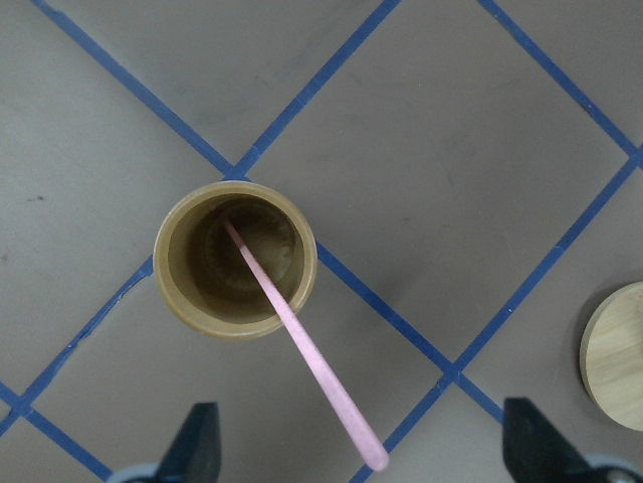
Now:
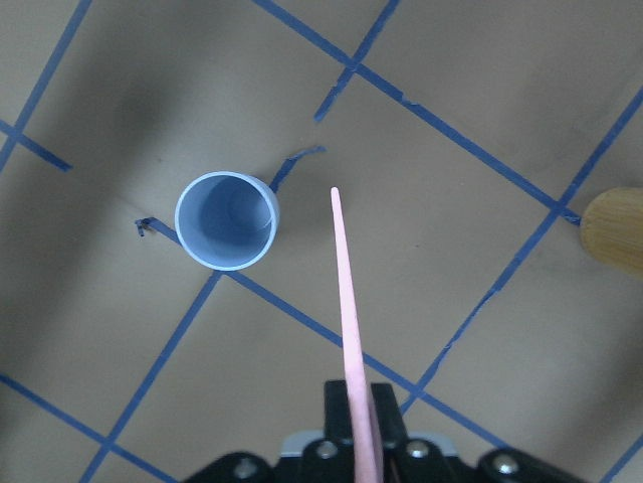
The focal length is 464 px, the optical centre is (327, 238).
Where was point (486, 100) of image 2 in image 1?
[149, 22]
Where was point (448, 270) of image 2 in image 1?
[81, 236]
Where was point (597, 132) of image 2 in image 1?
[286, 86]
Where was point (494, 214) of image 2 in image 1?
[149, 170]
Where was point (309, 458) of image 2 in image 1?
on the gripper
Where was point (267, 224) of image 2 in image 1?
out of view
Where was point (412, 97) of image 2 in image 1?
[52, 2]
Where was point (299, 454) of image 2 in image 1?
on the gripper
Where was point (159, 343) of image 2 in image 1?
out of view
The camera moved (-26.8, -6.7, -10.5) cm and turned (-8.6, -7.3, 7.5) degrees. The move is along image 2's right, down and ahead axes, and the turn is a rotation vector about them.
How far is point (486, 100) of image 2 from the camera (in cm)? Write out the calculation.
In image 1: (149, 22)
Lens distortion: small
Corrected for the turn = (149, 22) rotated by (8.6, 7.3, -7.5) degrees = (171, -34)
Shift in x = 171 − 486 = -315 px
Pixels from centre = 171 − 327 = -156 px
Depth = (focal length × move right − pixels from centre × move ahead) ÷ shift = (464 × (-26.8) − (-156) × (-10.5)) ÷ (-315) = (-12435.2 − 1638) ÷ (-315) = -14073.2 ÷ (-315) = 44.7 cm
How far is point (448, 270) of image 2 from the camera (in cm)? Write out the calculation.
In image 1: (81, 236)
Lens distortion: small
Corrected for the turn = (81, 236) rotated by (8.6, 7.3, -7.5) degrees = (148, 195)
Shift in x = 148 − 448 = -300 px
Pixels from centre = 148 − 327 = -179 px
Depth = (focal length × move right − pixels from centre × move ahead) ÷ shift = (464 × (-26.8) − (-179) × (-10.5)) ÷ (-300) = (-12435.2 − 1879.5) ÷ (-300) = -14314.7 ÷ (-300) = 47.7 cm
